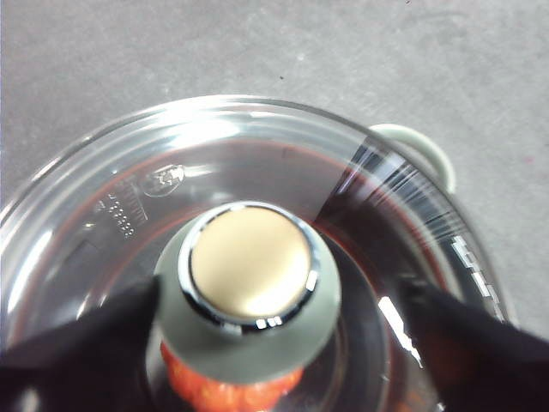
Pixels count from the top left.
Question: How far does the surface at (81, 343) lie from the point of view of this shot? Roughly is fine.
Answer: 3 inches.

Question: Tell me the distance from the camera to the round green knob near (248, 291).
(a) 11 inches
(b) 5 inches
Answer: b

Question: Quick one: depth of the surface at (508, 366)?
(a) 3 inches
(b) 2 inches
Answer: a

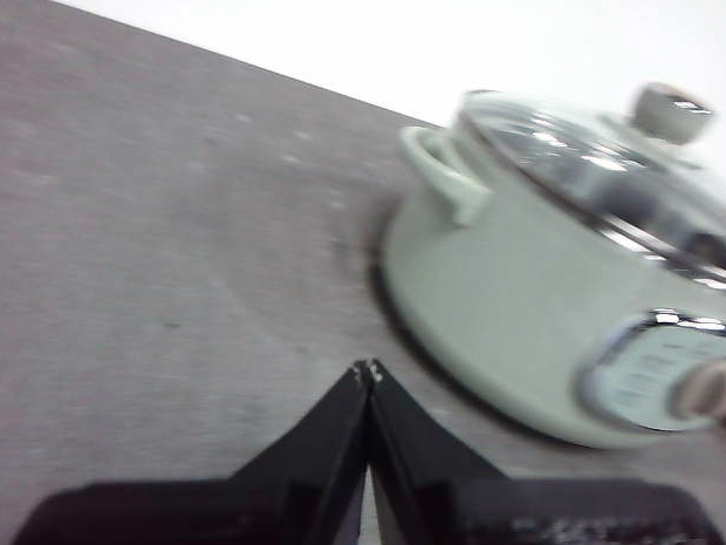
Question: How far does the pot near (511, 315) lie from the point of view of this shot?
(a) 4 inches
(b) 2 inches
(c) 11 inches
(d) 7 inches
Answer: c

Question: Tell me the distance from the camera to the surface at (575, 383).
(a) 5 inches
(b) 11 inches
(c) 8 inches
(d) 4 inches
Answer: b

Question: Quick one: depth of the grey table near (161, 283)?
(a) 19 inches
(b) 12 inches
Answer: b

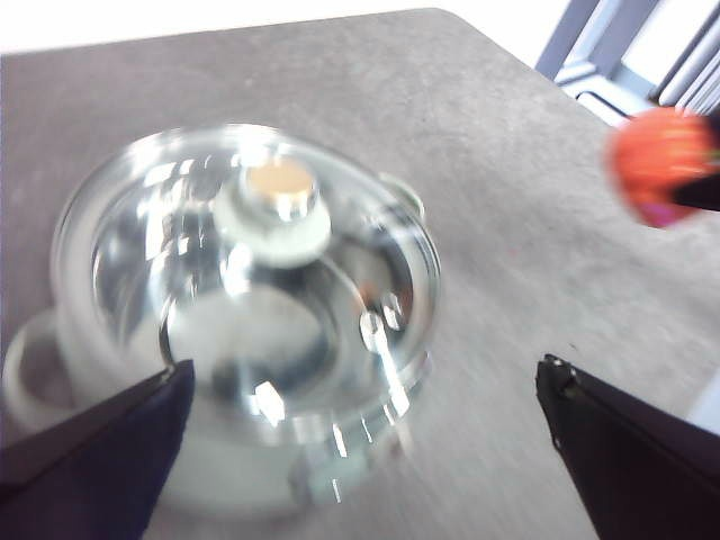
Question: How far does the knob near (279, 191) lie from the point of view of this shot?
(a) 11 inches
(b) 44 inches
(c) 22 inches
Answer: a

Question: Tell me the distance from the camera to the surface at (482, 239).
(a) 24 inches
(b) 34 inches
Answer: a

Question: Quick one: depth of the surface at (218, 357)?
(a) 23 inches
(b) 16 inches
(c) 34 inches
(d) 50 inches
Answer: b

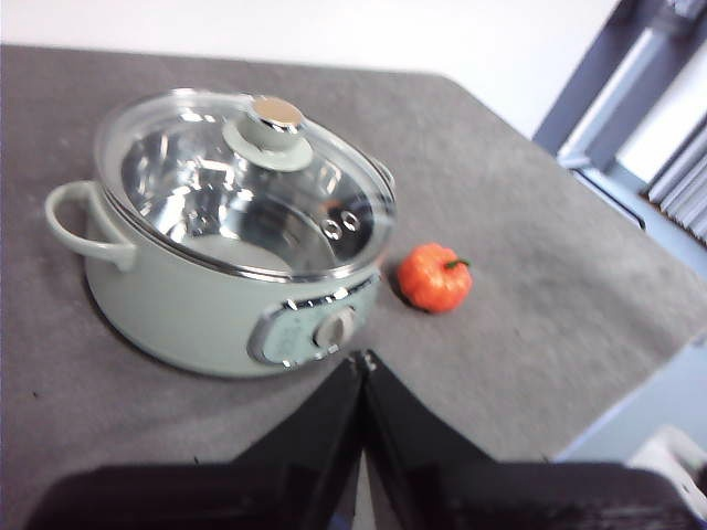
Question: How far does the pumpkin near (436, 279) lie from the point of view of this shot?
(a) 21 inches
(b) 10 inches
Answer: a

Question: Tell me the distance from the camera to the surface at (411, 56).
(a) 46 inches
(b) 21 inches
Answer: a

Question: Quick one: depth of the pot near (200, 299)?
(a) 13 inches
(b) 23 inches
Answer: a

